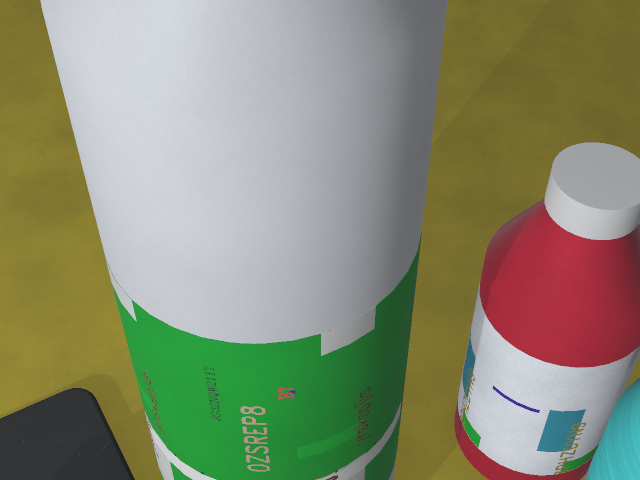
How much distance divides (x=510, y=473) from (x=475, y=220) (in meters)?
0.149

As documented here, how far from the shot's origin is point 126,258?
0.225 meters

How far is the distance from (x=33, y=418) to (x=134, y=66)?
0.250 metres

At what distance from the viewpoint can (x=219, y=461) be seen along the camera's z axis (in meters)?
0.275

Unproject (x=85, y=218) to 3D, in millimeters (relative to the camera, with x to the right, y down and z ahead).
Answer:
(-119, -11, 475)

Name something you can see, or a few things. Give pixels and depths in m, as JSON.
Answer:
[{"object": "bottle", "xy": [555, 322], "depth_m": 0.297}]

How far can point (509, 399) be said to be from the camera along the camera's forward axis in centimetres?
33.3

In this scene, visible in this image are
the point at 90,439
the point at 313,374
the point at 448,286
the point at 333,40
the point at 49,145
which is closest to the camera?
the point at 333,40

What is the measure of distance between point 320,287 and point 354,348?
3.2 cm

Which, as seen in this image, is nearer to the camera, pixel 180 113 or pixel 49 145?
pixel 180 113

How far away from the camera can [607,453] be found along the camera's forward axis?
22.8 cm

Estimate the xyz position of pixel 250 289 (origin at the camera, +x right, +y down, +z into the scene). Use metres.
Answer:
(-0.016, 0.011, 0.214)

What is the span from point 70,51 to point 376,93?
0.061 meters

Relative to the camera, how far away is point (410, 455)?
1.255ft

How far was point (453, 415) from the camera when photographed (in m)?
0.395

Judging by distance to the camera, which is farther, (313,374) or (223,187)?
(313,374)

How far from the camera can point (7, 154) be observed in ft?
1.665

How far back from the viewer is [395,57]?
0.182m
